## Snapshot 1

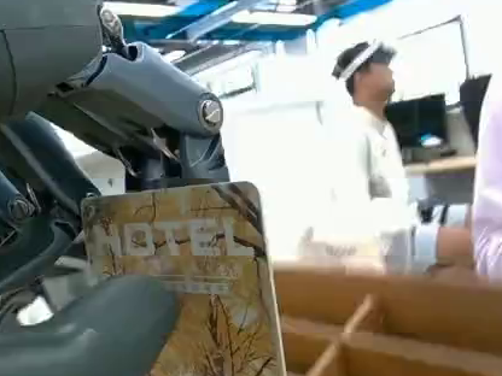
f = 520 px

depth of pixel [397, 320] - 21.7cm
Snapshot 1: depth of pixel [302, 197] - 50.5cm
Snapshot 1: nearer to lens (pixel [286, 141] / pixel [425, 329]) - Pixel [425, 329]
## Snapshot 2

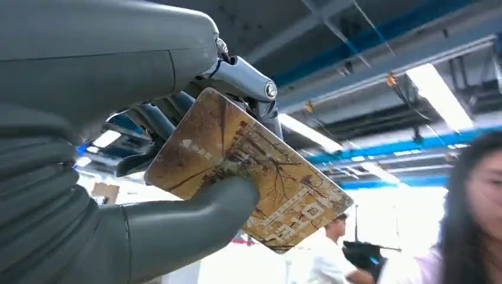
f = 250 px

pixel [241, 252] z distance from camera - 43.7cm
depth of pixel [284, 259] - 49.5cm
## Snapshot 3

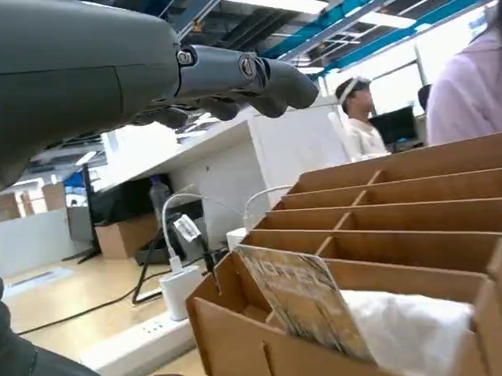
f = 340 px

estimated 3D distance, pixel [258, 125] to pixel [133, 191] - 66.7cm
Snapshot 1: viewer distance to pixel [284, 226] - 48.4cm
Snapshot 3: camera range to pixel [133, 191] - 102.5cm
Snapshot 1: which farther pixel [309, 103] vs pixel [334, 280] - Pixel [309, 103]
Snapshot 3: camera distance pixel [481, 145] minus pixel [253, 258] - 6.6cm
